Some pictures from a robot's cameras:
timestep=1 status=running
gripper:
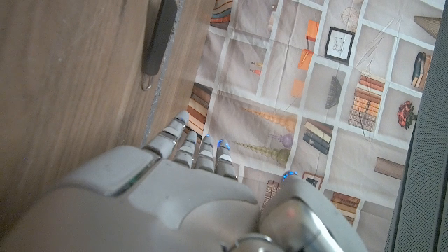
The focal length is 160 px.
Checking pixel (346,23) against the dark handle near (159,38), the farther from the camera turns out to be pixel (346,23).
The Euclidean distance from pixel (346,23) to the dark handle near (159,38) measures 67 centimeters.
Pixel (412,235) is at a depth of 100 centimeters.
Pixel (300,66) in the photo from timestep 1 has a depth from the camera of 54 centimeters.
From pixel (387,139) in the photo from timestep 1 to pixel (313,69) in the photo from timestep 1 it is 36 centimeters.
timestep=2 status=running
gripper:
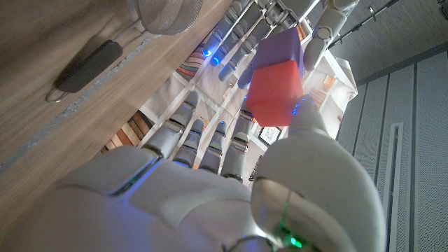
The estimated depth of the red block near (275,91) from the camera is 13 centimeters.
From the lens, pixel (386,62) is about 167 centimeters away.
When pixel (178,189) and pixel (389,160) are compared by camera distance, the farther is pixel (389,160).
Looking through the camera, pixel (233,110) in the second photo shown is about 64 centimeters away.
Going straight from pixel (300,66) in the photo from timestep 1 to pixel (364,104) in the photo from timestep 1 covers 27 centimeters.
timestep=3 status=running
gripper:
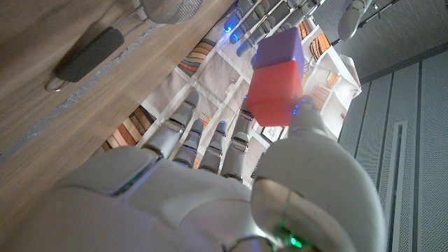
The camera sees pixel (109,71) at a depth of 27 centimeters.
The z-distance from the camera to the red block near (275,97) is 12 centimeters.
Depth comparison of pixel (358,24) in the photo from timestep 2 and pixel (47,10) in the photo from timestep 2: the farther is pixel (358,24) in the photo from timestep 2.
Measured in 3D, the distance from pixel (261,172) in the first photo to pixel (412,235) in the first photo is 125 centimeters.
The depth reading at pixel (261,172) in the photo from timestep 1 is 54 centimeters.
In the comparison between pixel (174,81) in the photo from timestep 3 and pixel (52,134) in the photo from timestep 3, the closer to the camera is pixel (52,134) in the photo from timestep 3.
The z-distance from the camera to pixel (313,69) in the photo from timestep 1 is 55 centimeters.
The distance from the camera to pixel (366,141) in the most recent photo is 151 centimeters.
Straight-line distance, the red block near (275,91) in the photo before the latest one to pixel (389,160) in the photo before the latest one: 178 centimeters.
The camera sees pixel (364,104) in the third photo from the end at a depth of 56 centimeters.
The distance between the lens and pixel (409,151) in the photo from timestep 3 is 124 centimeters.
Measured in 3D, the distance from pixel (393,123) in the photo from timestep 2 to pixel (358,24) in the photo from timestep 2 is 90 centimeters.
